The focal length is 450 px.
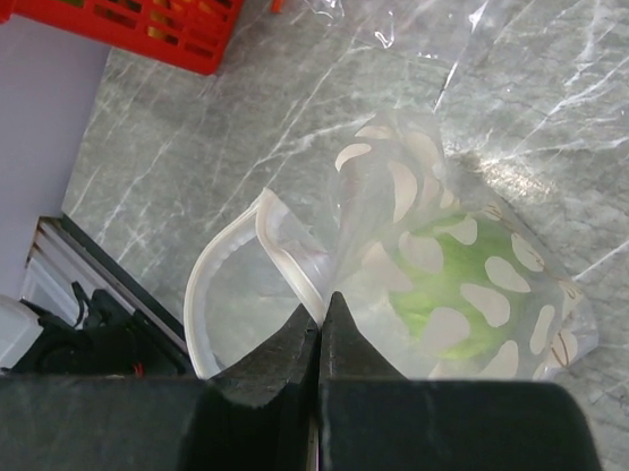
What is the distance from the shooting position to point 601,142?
0.308m

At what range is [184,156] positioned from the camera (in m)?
0.558

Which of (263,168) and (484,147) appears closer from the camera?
(484,147)

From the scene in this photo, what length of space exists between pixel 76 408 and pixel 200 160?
53.2cm

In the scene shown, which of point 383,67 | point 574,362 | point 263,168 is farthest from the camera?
point 263,168

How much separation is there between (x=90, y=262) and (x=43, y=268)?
0.416ft

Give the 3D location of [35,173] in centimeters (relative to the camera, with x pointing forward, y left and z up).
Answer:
(70.0, 42.4, 9.4)

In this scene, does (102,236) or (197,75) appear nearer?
(197,75)

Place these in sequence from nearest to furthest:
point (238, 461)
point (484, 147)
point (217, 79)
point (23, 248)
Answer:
point (238, 461) → point (484, 147) → point (217, 79) → point (23, 248)

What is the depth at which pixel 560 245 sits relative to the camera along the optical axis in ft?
1.049

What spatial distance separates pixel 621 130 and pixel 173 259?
47.9 cm

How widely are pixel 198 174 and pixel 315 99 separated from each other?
178 millimetres

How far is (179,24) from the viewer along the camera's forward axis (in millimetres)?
461

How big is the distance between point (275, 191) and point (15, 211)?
1.573ft

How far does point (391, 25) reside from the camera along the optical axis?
0.408 m

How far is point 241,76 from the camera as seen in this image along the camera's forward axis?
20.08 inches

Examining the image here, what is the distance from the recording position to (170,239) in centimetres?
56.5

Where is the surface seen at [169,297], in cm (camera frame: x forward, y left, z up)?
(56.1, 17.9, -7.7)

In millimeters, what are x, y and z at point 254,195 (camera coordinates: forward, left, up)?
(491, 65, 43)

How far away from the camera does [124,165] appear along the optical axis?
628 millimetres

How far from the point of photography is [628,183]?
0.298 m

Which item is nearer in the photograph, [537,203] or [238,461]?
[238,461]
